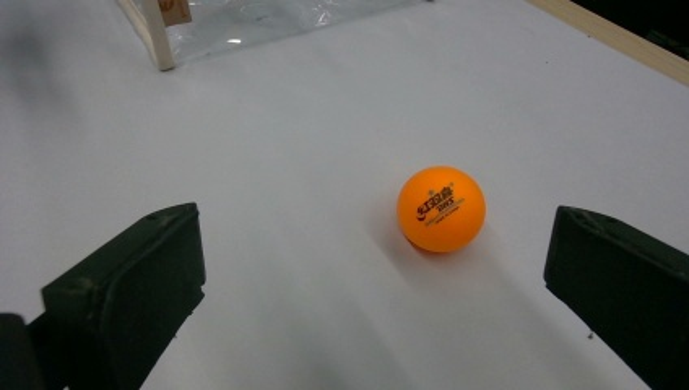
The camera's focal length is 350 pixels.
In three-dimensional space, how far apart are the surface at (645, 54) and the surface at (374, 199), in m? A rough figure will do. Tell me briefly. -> Around 0.33 meters, point to point.
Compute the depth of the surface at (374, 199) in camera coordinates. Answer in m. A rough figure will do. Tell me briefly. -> Depth: 0.19 meters.
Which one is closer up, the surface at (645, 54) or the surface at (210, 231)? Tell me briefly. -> the surface at (210, 231)
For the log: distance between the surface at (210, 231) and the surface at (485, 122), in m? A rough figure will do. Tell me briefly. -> roughly 0.18 meters
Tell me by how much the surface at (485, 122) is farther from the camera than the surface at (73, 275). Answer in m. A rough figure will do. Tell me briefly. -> 0.18 meters.
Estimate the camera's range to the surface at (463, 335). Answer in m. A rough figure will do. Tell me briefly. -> Approximately 0.15 meters.
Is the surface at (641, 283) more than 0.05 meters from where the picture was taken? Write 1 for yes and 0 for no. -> 1
